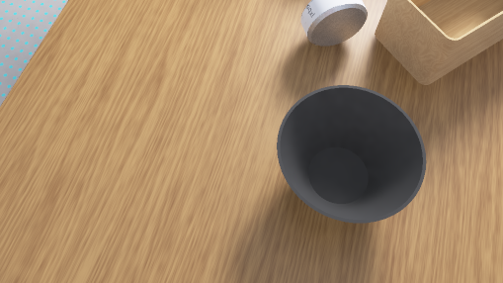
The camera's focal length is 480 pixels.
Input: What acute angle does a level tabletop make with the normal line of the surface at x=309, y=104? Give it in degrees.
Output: 27 deg
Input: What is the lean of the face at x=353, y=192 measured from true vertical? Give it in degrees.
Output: 90 deg
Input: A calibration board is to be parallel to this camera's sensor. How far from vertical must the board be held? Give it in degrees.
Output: 65 deg
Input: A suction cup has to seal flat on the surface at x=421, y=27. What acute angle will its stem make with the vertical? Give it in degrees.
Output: 90 deg
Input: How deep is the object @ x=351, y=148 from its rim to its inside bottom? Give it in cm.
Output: 7.7 cm
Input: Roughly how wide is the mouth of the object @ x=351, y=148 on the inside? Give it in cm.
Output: 15.2 cm
